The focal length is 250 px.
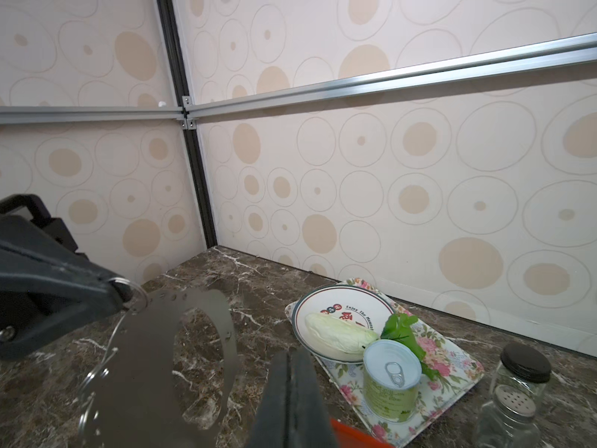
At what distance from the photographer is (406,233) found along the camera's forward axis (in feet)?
1.817

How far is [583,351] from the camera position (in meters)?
0.445

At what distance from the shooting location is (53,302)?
0.462ft

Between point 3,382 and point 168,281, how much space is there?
0.324m

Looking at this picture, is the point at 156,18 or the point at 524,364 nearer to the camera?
the point at 524,364

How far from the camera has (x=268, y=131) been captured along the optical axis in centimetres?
65.9

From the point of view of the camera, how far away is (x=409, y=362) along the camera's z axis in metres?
0.347

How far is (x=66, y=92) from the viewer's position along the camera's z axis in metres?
0.547

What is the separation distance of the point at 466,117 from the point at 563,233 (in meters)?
0.234

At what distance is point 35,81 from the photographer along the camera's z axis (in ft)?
1.650

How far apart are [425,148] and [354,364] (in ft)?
1.256

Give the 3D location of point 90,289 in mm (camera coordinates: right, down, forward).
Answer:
(-103, 30, 121)

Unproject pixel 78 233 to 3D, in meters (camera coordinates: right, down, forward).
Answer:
(-0.538, 0.022, 0.597)

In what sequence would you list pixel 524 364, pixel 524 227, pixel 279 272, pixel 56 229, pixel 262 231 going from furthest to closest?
1. pixel 262 231
2. pixel 279 272
3. pixel 524 227
4. pixel 524 364
5. pixel 56 229

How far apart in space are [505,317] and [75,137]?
0.992m

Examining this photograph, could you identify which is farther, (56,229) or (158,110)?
(158,110)

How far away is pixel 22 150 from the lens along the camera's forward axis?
19.66 inches
